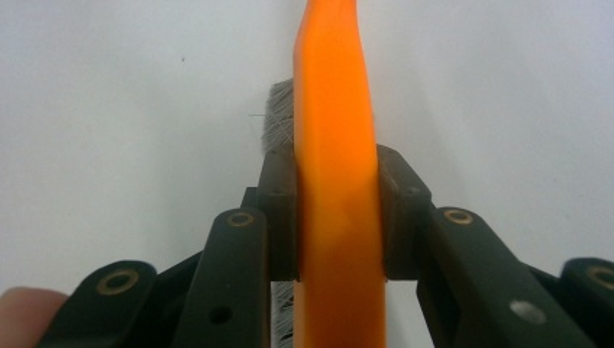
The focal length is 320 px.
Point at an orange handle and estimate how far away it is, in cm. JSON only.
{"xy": [339, 315], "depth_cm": 7.8}
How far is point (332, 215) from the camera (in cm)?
8.1
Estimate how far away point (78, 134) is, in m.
0.168
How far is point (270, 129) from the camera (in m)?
0.158
